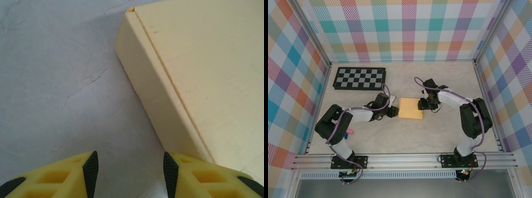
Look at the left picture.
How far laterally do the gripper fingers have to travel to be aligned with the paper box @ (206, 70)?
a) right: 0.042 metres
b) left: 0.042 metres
a
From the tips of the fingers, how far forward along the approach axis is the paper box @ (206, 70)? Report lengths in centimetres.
2.0 centimetres
